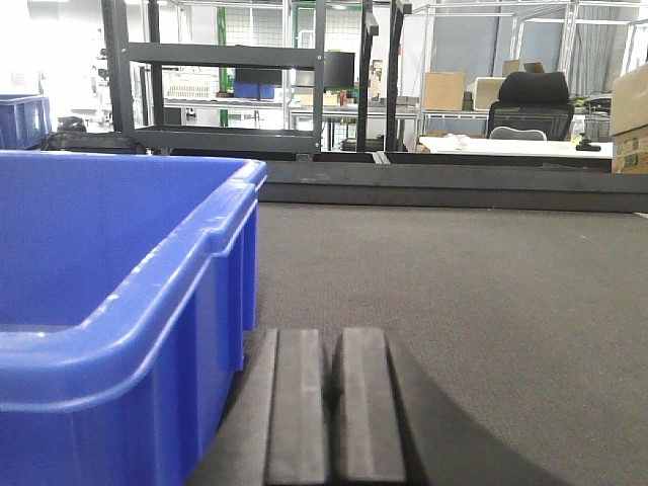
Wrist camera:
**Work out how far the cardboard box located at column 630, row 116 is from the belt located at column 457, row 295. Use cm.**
85.8 cm or so.

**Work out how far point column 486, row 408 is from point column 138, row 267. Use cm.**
30.4 cm or so.

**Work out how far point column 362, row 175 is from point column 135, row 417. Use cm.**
89.0 cm or so.

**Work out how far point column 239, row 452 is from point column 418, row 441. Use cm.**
2.6 cm or so.

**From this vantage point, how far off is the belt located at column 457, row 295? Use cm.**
About 59.9 cm.

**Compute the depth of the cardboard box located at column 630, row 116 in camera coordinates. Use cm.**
Close to 116.5 cm.

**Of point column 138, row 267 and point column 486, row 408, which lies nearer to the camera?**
It's point column 138, row 267.

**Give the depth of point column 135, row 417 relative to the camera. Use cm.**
It's 16.5 cm away.

